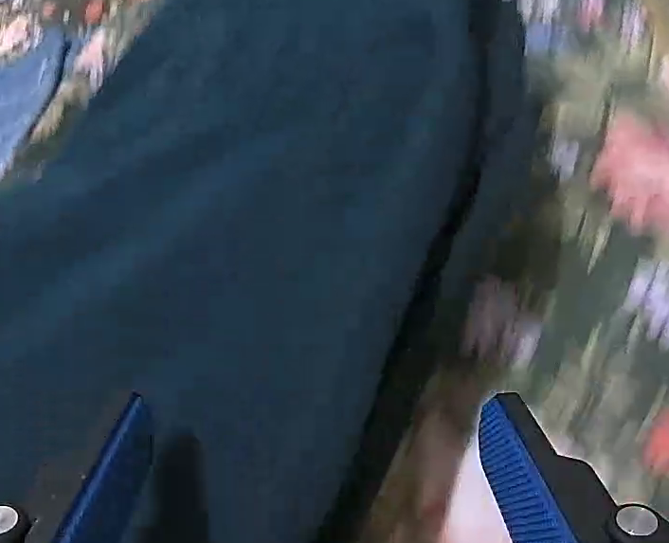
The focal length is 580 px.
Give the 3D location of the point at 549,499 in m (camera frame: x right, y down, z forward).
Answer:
(0.033, 0.035, 0.081)

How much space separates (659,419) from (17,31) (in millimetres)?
738

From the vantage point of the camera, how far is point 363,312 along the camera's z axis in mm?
143

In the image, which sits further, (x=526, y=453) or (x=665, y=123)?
(x=665, y=123)

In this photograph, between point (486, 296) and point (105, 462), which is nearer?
point (105, 462)

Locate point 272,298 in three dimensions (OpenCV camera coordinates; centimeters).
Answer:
(-1.6, 0.7, 15.5)

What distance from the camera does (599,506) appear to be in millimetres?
77

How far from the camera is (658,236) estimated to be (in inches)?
7.81

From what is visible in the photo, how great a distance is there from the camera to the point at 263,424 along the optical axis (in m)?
0.134

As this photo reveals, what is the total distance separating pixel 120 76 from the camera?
252mm

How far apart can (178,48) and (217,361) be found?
16.4cm

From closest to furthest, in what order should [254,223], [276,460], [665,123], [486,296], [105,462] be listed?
[105,462] < [276,460] < [254,223] < [486,296] < [665,123]

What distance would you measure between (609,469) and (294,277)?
10.8 centimetres

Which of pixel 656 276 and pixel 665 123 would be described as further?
pixel 665 123

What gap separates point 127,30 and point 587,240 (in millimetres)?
322

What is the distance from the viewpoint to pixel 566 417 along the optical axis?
0.544 feet

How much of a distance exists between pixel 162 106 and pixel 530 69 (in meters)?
0.168

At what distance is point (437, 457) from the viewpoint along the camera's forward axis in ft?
0.515

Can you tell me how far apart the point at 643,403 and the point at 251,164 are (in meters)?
0.147

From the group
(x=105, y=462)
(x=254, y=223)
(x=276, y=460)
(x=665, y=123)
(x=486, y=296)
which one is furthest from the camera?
(x=665, y=123)

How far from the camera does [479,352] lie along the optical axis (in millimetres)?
182

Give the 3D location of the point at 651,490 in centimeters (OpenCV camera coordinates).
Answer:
(9.2, 6.4, 14.3)

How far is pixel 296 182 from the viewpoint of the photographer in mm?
177
